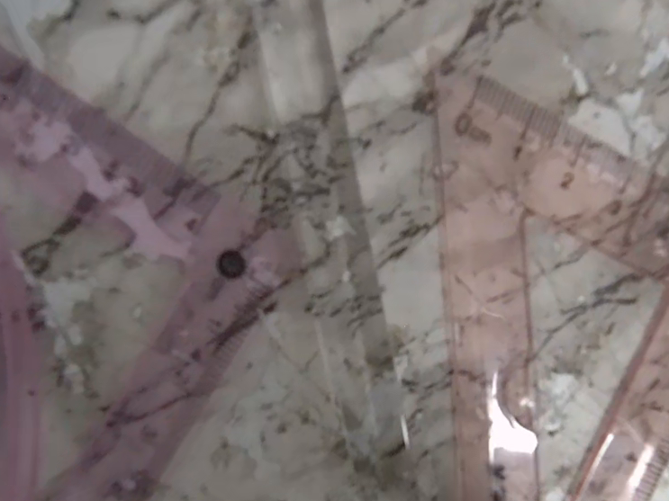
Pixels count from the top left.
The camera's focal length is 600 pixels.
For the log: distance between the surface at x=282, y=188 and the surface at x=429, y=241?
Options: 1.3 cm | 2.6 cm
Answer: 2.6 cm
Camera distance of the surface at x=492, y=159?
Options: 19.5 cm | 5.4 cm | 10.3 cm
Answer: 10.3 cm
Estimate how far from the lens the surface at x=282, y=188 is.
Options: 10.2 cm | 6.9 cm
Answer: 10.2 cm
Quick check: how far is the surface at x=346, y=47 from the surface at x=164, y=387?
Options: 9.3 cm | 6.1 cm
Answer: 6.1 cm
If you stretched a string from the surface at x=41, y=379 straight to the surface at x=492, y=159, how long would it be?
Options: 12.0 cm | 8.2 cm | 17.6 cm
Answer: 8.2 cm
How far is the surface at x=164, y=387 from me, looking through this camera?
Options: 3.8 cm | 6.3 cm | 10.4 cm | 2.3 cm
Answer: 10.4 cm
